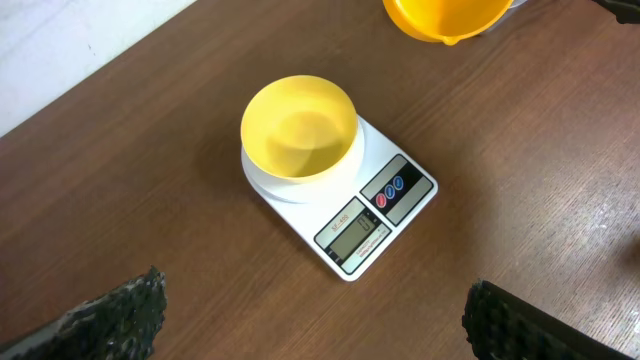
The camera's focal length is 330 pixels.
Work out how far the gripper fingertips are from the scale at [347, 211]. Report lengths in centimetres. 26.3
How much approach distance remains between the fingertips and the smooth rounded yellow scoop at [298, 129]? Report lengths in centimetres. 29.3
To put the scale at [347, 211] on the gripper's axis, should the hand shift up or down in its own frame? down
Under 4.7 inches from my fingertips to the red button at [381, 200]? No.
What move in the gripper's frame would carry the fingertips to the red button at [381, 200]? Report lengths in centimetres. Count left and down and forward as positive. (-6.8, +10.6, +24.4)
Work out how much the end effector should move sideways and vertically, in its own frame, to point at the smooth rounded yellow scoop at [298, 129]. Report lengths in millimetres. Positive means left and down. (+25, +40)
